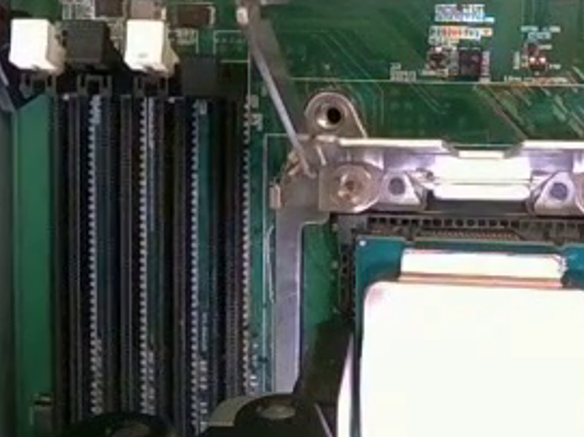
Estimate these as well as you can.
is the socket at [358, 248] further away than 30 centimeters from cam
No.
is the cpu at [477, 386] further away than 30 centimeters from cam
No.
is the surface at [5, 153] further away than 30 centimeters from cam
No.
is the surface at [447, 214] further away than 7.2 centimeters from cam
Yes.
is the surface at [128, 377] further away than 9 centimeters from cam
Yes.
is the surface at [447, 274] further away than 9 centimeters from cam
Yes.
